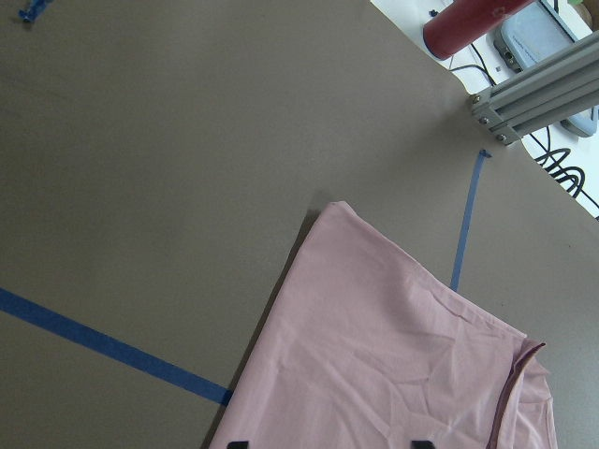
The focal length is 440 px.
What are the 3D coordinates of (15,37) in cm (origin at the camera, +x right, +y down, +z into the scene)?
(-17.2, -11.5, 26.1)

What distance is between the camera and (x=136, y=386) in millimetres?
251

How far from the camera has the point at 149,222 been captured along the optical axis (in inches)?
10.94

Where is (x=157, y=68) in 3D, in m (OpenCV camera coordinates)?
(-0.100, -0.112, 0.306)

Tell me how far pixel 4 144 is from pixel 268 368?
210 millimetres

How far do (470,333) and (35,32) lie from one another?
42.0 centimetres

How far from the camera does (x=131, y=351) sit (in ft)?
0.836

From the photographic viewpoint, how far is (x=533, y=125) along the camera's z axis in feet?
1.568

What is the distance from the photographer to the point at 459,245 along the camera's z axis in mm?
436

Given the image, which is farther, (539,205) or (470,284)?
(539,205)

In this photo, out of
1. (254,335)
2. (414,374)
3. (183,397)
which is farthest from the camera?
(414,374)

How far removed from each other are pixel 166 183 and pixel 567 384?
0.475 m

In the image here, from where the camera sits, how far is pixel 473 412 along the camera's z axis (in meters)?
0.391

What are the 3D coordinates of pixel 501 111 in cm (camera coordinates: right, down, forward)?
(22.2, -12.7, 48.0)

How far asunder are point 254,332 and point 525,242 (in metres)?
0.358

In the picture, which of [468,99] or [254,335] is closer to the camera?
[254,335]

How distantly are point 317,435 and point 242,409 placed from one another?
0.062 m

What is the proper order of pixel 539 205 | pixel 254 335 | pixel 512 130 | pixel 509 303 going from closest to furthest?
pixel 254 335
pixel 509 303
pixel 512 130
pixel 539 205

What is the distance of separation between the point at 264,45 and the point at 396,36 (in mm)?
172

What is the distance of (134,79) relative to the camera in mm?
295

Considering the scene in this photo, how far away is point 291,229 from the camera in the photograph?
33.4 centimetres

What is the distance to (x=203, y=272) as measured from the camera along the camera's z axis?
289mm

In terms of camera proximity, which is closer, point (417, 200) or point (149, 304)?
point (149, 304)
